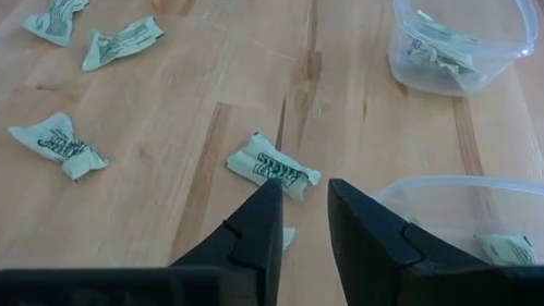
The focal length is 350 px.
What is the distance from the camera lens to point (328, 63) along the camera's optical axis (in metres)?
0.263

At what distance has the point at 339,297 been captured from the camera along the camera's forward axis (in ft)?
0.587

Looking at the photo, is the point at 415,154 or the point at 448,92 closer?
the point at 415,154

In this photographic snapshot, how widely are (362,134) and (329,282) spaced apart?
0.097 m

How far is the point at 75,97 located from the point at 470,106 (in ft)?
0.887

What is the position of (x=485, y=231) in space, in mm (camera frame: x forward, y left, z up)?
(201, -122, -45)

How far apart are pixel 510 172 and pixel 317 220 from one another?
13.1cm

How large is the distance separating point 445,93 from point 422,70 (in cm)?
2.8

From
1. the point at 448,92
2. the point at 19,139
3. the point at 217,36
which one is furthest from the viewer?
the point at 217,36

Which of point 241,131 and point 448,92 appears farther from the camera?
point 448,92

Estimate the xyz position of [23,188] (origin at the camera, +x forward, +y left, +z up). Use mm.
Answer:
(199, 137, -20)

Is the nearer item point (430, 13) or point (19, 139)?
point (19, 139)

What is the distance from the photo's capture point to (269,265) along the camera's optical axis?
0.065 metres

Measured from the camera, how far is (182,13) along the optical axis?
282mm

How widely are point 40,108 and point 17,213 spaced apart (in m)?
0.071

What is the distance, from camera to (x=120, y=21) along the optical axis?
0.273m

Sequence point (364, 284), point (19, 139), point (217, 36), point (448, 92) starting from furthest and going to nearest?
point (217, 36), point (448, 92), point (19, 139), point (364, 284)

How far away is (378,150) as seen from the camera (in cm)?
22.5

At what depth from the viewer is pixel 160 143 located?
0.719 ft

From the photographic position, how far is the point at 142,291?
35 mm

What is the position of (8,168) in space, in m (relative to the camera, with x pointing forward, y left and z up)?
(0.205, 0.150, -0.009)

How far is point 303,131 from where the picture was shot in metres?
0.230

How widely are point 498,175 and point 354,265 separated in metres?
0.183
